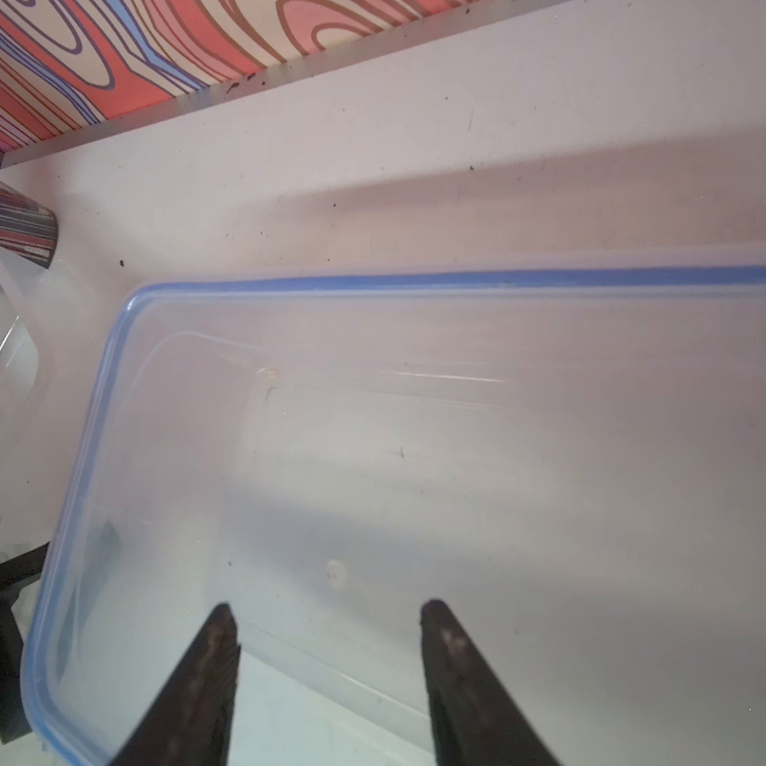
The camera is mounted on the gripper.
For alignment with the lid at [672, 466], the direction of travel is right.
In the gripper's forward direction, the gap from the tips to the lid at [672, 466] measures 62 millimeters.
